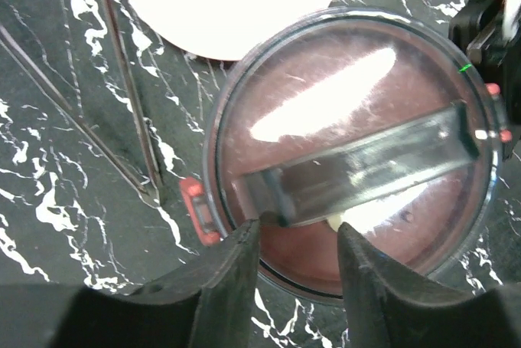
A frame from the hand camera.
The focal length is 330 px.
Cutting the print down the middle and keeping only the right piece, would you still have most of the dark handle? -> yes
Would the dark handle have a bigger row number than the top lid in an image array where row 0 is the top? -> yes
